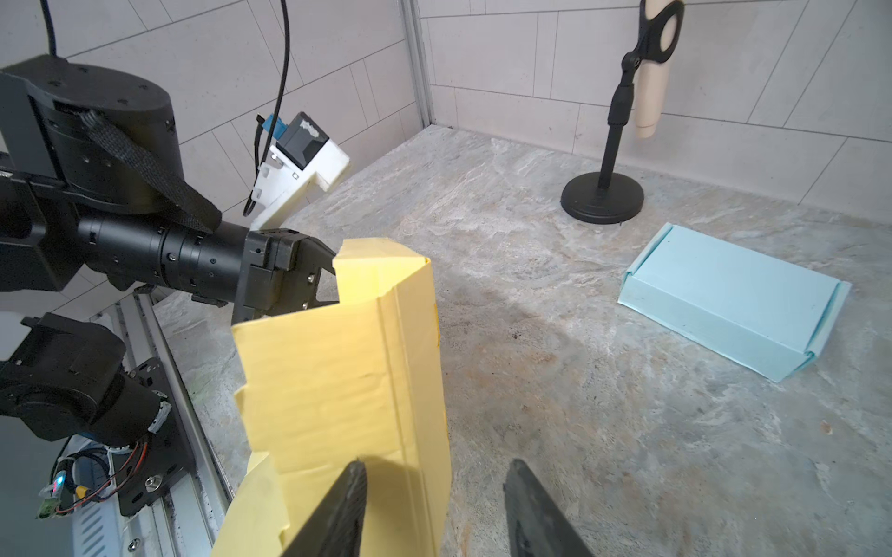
How far from the camera would you say the light blue box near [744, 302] is (millimeters)? Tell me briefly.
303 millimetres from the camera.

do i go right to grab the light blue box? Write 1 for yes and 0 for no.
1

